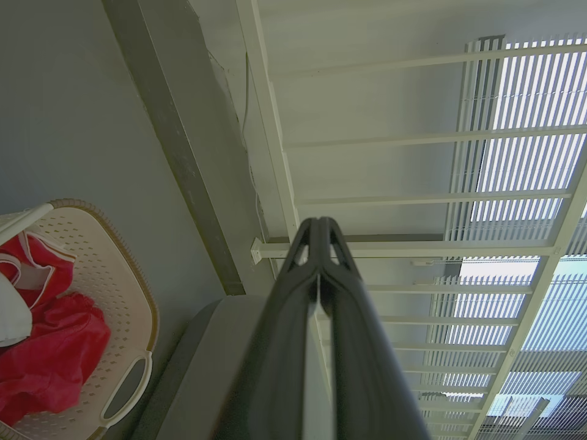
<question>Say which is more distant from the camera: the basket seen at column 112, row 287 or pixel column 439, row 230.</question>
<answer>That would be pixel column 439, row 230.</answer>
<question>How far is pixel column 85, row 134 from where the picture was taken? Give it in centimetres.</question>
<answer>Maybe 53.3cm.</answer>
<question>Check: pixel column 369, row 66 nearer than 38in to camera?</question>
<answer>Yep</answer>
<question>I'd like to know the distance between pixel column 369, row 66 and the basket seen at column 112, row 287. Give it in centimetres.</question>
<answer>That's roughly 69.0cm.</answer>
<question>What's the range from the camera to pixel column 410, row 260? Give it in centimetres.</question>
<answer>Around 114.6cm.</answer>
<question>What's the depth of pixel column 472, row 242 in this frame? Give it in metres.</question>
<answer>Roughly 0.968m from the viewpoint.</answer>
